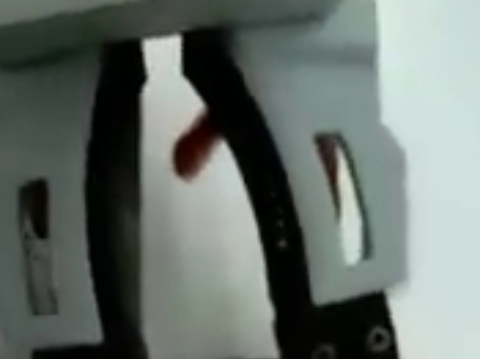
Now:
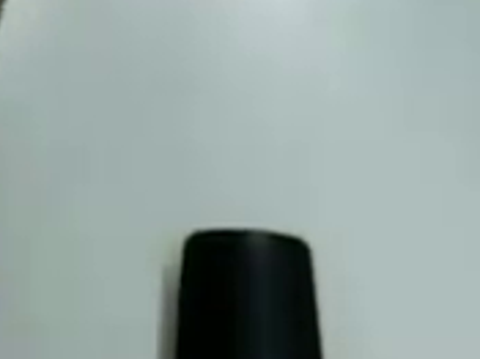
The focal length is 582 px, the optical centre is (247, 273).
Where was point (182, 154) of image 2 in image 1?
hidden
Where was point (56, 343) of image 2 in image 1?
out of view
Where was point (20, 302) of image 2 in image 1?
out of view
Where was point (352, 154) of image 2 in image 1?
out of view
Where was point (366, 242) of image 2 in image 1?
out of view
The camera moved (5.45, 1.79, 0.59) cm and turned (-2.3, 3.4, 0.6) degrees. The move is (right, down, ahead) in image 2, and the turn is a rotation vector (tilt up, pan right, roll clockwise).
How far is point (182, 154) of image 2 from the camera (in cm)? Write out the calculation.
Match in image 1: hidden, so can't triangulate
Depth by eye ≈ 19.9 cm
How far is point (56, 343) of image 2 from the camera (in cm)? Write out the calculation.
Match in image 1: out of view, so can't triangulate
Depth by eye ≈ 15.5 cm
